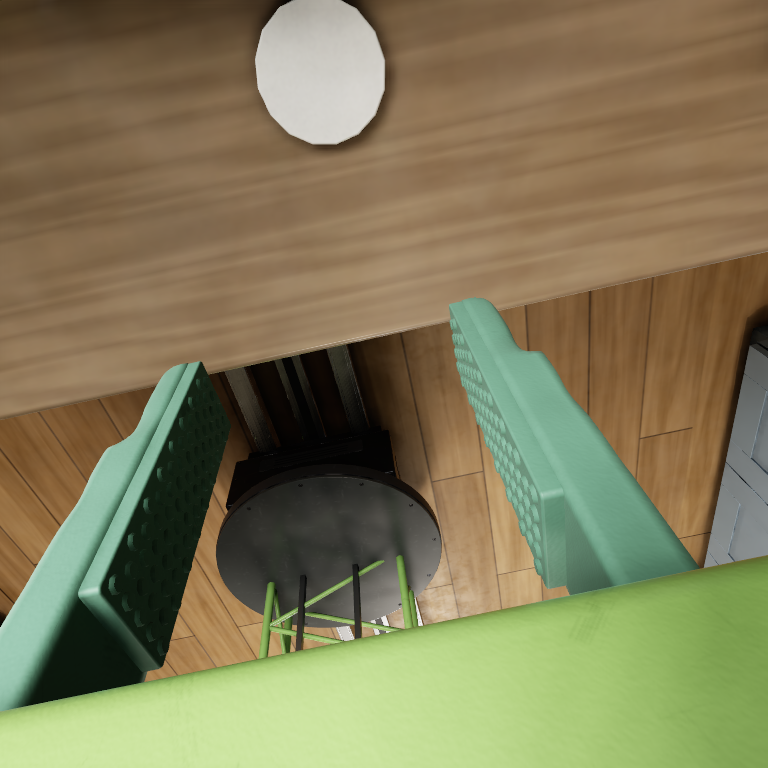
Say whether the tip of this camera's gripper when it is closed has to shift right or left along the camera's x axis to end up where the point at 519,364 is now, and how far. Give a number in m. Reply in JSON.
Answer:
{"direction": "right", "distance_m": 0.040}

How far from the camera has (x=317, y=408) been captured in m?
1.21

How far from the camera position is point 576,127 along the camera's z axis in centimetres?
22.9

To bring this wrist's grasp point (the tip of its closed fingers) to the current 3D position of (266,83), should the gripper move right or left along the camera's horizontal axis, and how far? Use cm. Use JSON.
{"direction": "left", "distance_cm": 3.3}

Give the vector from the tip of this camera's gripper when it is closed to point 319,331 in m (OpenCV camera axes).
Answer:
(-0.020, -0.019, 0.126)

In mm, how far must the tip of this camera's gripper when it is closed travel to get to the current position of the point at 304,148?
124

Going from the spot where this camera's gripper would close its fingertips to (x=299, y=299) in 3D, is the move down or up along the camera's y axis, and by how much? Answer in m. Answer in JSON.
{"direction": "up", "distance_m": 0.034}

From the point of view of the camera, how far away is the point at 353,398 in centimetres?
118.1

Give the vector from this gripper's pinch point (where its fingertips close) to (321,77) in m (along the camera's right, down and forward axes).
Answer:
(-0.011, -0.114, 0.061)

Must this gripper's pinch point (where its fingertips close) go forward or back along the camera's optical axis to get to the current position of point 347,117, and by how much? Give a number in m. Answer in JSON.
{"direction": "forward", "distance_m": 0.070}

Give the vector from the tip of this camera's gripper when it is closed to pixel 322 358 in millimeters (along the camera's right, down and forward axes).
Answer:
(-124, -49, 1020)

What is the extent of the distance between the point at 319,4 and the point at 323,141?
0.05 metres

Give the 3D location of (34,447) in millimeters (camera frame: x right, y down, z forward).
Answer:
(-827, 150, 1228)

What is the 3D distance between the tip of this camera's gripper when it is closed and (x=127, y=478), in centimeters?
6.5

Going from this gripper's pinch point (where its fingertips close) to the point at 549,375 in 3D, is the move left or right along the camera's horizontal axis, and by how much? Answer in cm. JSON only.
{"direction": "right", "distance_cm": 4.4}

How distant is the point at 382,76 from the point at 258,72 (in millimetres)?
49

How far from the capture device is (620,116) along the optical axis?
0.23 meters

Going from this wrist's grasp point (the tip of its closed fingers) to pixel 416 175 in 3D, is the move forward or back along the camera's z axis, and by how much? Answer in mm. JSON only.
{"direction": "forward", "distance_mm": 89}

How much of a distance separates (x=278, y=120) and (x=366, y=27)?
49mm

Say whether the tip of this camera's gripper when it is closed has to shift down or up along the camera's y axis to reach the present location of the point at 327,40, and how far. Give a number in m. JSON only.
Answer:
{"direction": "up", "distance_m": 0.125}
